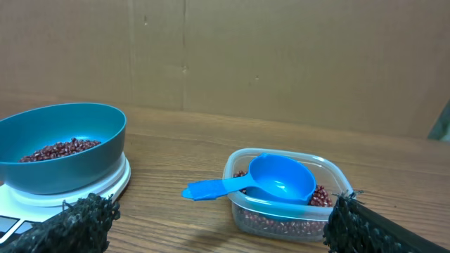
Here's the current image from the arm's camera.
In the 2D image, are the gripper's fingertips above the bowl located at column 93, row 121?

Nope.

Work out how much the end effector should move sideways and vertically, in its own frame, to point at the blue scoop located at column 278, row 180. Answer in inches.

3.1 right; 5.3 down

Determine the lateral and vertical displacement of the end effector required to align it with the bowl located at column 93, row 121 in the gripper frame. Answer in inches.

8.7 left; 3.2 down

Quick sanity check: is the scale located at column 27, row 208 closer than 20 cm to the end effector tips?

Nope.

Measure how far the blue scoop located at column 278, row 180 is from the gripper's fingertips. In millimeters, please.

248

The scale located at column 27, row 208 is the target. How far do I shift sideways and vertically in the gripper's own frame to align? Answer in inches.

9.5 left; 5.4 down

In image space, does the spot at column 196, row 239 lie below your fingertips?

Yep.

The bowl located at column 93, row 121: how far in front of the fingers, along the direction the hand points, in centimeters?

27.7

